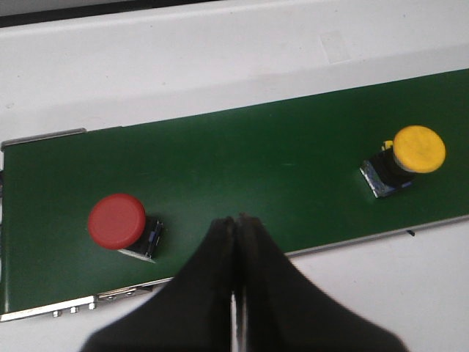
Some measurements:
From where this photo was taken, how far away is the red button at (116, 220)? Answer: I'd estimate 26.3 centimeters.
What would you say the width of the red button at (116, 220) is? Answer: I'd put it at 4.1 centimeters.
